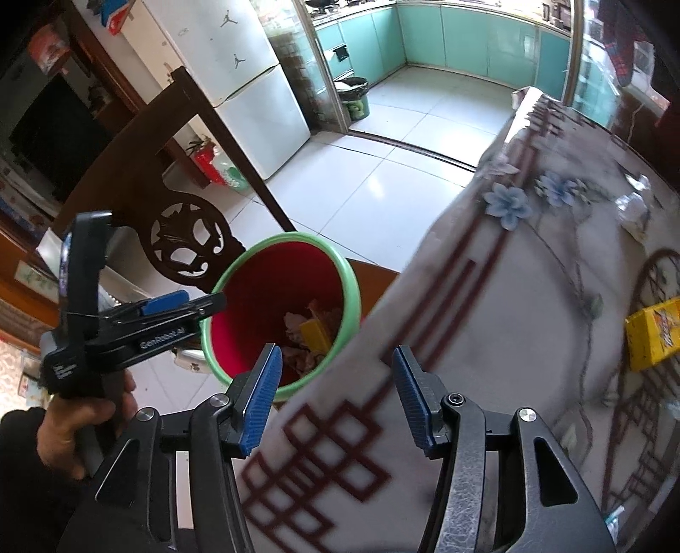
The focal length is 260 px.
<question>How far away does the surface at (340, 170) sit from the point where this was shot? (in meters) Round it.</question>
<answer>1.41m</answer>
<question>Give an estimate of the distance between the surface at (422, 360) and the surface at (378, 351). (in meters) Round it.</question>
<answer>0.04m</answer>
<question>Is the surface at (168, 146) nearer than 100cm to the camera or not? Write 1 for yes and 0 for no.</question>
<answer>0</answer>
